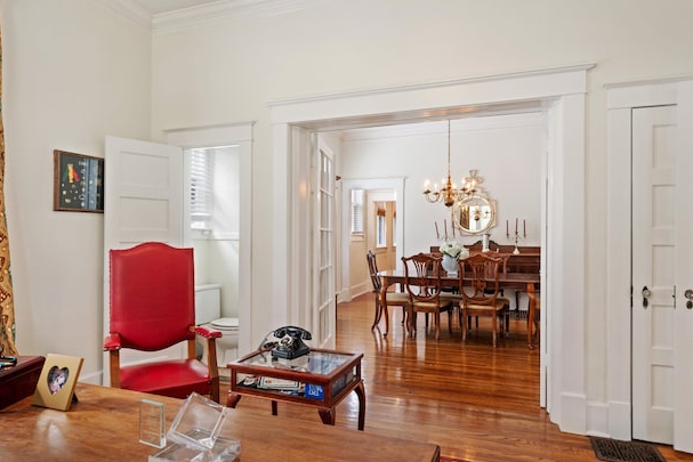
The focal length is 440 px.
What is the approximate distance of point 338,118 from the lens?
3.26 m

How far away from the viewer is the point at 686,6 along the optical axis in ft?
8.30

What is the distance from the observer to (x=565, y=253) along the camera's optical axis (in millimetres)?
2735

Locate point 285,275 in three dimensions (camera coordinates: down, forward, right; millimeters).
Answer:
(342, 3368, -467)

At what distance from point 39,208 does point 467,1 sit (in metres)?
3.21

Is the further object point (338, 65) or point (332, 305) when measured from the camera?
point (332, 305)

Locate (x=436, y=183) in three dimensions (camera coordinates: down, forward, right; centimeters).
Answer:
(-84, 767, 158)

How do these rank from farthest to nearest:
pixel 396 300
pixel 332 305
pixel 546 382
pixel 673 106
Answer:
pixel 396 300
pixel 332 305
pixel 546 382
pixel 673 106

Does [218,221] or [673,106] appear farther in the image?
[218,221]

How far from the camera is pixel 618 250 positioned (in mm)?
2652

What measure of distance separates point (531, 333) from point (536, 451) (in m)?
2.49

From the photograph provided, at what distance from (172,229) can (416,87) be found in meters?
2.29

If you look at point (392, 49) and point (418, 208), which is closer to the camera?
point (392, 49)

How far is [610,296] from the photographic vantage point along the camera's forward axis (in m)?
2.67

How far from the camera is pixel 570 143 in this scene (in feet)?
8.96

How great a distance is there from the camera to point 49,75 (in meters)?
2.98

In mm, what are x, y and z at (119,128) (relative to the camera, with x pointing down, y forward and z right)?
(-836, 3524, -1848)

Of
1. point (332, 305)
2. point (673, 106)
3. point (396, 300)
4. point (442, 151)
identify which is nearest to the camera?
point (673, 106)

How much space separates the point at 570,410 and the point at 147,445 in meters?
2.50

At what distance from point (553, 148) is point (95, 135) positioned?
3318 millimetres

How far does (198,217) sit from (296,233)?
63.9 inches

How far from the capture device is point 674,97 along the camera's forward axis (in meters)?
2.54

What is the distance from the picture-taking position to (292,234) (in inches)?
135
